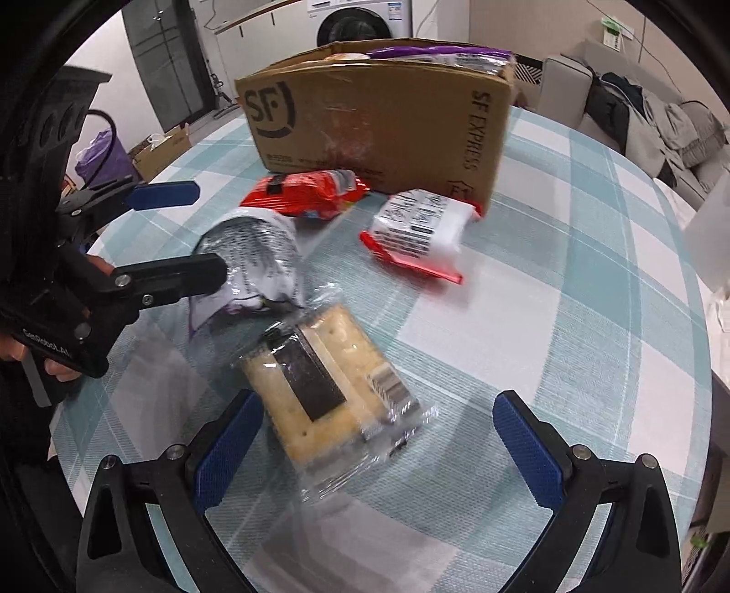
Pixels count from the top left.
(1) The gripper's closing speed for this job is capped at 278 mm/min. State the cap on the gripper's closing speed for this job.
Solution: 278 mm/min
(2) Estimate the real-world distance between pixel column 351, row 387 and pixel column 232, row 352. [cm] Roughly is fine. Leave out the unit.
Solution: 8
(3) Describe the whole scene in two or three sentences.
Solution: Several wrapped snacks, including a cracker in clear wrapping, lie on a table in front of a cardboard box marked SF Express. Black gripper jaws with blue pads reach in from the bottom, and a second, similar gripper is held at the left. A washing machine and a sofa with clothes on it are visible in the background.
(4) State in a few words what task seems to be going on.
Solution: Sorting or packing wrapped snacks
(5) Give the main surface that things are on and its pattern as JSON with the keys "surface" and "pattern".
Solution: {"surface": "cloth-covered table", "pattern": "light blue and white checks"}
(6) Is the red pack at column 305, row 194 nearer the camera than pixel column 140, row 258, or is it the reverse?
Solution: red pack at column 305, row 194
